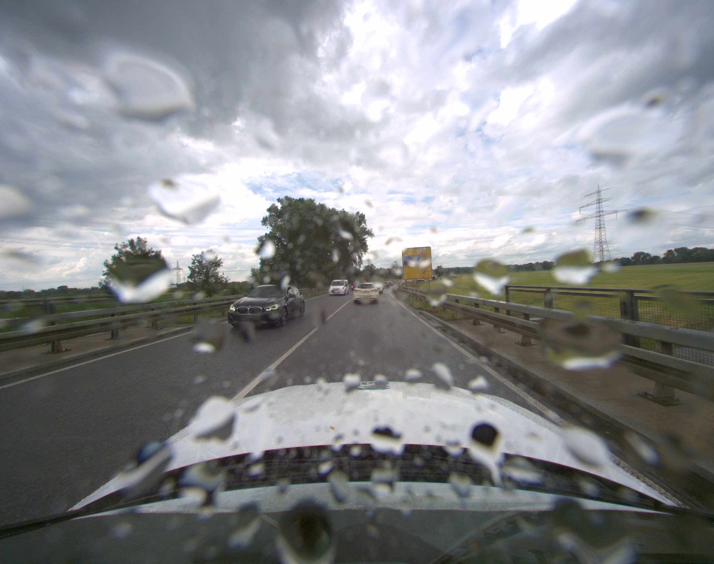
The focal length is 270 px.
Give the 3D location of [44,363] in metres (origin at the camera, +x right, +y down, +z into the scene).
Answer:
(-5.82, 1.51, 5.23)

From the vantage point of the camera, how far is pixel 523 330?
518 centimetres

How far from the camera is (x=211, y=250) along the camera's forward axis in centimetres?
4638

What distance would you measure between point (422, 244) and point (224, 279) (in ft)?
106

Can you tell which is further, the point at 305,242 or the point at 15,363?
the point at 305,242

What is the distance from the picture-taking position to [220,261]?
4706cm

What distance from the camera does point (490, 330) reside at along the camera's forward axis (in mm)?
7170

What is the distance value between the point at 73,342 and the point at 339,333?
670cm

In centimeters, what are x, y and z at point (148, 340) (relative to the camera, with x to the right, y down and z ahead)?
(-560, 155, 745)

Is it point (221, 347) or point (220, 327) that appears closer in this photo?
point (221, 347)

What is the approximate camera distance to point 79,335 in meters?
6.24

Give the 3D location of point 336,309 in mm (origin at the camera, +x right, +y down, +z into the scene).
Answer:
(-1087, 1473, 14610)

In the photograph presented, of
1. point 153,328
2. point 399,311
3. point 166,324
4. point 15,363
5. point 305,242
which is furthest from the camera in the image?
point 305,242

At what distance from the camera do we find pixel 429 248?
37865mm

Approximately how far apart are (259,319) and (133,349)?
347 centimetres

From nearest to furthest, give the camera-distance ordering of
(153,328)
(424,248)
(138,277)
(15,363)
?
(15,363)
(153,328)
(138,277)
(424,248)

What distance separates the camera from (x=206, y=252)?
43.8 m

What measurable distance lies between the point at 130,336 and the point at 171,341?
1.55 m

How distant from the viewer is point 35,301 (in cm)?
651

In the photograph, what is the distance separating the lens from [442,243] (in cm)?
3698

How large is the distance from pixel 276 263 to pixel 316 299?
2237 inches

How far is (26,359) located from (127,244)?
1313 inches

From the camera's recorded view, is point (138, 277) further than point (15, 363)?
Yes
